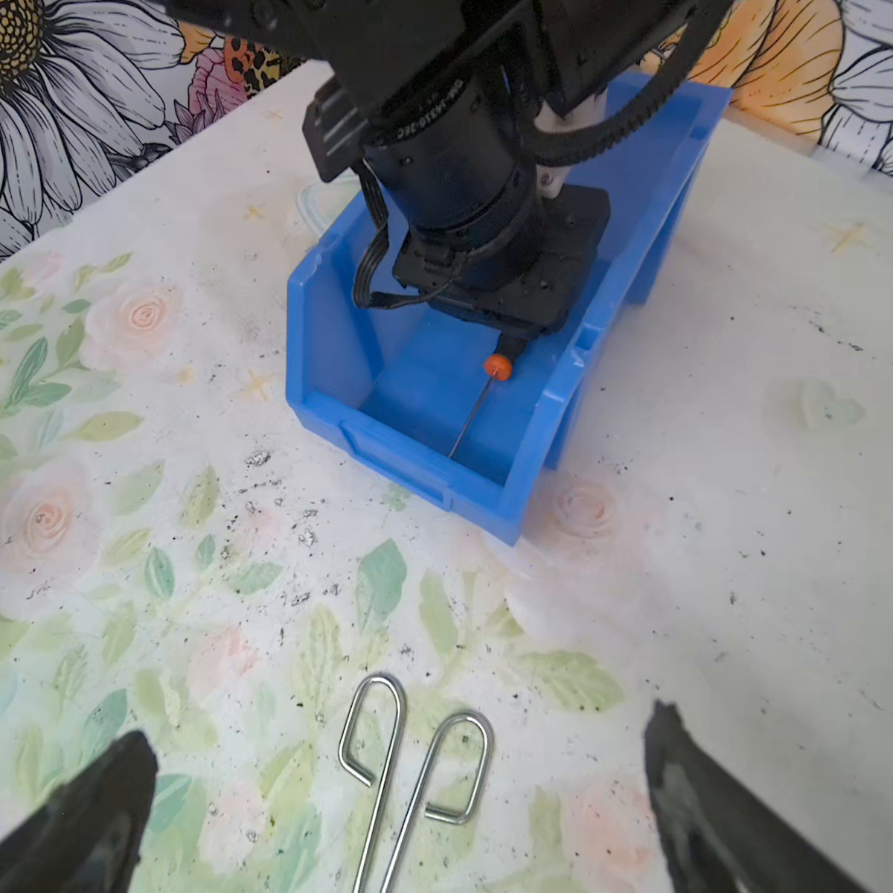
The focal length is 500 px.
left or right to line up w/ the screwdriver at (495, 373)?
Right
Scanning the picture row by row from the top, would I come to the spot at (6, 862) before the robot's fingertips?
No
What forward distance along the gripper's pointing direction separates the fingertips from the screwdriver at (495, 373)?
26.5 cm
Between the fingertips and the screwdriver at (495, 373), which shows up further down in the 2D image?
The fingertips
